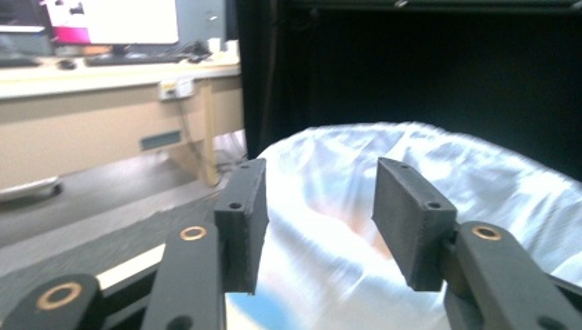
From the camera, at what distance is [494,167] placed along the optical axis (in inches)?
10.65

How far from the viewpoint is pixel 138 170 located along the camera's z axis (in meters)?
2.002

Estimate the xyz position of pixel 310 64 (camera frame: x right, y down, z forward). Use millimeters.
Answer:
(101, -509, 1511)

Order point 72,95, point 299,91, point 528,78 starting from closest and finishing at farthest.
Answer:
point 528,78, point 72,95, point 299,91

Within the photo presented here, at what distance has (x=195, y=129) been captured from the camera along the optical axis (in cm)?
166.4

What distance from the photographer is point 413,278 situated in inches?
3.16

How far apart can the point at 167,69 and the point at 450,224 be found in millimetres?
1596

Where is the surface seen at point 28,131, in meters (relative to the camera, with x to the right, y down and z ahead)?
(-1.018, -0.128, 1.152)

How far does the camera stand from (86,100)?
1248mm

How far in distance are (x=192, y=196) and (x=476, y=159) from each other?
1661 mm

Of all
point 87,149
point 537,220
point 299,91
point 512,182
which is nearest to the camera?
point 537,220

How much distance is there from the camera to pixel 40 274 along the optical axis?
118.5 centimetres

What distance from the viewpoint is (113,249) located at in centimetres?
132.5

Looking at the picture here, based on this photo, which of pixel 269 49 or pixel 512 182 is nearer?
pixel 512 182

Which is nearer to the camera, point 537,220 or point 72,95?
point 537,220

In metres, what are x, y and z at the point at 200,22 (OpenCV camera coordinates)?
(-1.286, -2.022, 4.243)

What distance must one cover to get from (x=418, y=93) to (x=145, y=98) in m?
1.214

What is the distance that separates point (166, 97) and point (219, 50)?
734mm

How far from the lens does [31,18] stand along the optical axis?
1.319 meters

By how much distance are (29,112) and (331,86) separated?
4.107 ft

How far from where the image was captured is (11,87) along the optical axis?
3.505 feet

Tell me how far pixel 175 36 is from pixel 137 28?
21.8 cm

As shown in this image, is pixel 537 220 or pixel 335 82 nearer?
pixel 537 220
